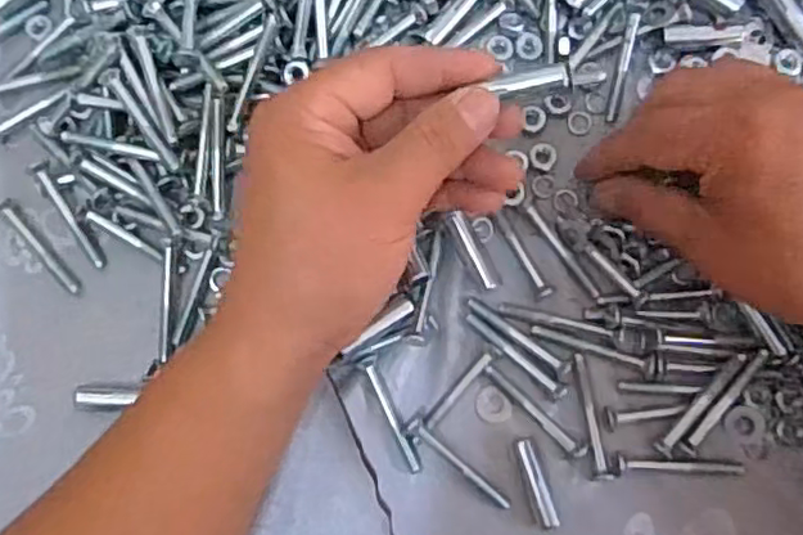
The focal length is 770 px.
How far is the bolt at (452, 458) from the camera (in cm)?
33.9
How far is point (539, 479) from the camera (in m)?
0.334
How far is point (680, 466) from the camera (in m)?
0.335
